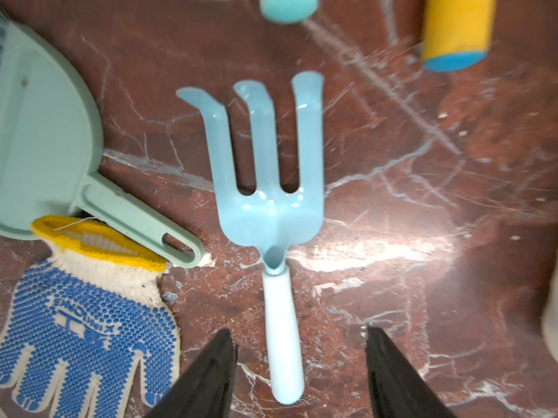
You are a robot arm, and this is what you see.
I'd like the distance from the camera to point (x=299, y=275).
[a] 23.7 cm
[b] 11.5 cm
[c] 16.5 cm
[c] 16.5 cm
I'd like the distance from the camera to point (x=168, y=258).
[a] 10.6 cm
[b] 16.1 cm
[b] 16.1 cm
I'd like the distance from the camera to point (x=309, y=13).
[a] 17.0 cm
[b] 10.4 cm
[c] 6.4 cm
[b] 10.4 cm
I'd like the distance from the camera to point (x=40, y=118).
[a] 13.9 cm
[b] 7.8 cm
[a] 13.9 cm
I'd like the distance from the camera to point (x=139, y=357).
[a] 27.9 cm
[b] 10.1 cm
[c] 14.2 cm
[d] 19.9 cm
[d] 19.9 cm
